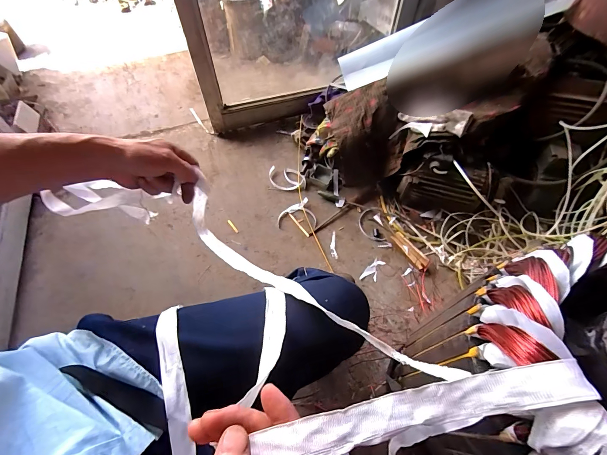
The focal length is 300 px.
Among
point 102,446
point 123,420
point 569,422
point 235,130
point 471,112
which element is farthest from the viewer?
point 235,130

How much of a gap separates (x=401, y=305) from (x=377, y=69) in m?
0.733

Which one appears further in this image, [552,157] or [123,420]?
[552,157]

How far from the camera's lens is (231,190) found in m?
1.071

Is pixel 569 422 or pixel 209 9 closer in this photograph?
pixel 569 422

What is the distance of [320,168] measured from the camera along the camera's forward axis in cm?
108.8

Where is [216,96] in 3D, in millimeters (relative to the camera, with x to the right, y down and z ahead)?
(-332, -500, 1141)

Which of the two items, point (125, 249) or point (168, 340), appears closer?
point (168, 340)

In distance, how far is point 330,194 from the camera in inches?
41.40

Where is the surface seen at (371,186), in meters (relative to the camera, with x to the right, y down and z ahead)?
(0.230, -0.141, 1.036)

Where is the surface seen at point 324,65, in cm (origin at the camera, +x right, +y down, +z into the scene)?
(9.8, -75.2, 140.6)

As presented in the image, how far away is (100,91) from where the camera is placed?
4.575 ft

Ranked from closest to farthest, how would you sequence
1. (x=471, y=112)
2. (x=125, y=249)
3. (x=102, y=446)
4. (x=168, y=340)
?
(x=102, y=446) → (x=168, y=340) → (x=471, y=112) → (x=125, y=249)

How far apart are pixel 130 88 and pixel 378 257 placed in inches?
54.38

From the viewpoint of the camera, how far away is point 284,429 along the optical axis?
0.200 metres

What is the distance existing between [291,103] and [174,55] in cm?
80.5

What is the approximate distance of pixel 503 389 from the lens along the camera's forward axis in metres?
0.209

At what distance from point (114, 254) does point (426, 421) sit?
1024mm

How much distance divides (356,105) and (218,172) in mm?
542

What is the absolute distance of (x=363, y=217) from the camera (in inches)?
40.13

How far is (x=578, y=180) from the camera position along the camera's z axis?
87.2cm

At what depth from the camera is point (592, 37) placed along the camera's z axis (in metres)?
0.818

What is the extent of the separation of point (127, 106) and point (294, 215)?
0.942m
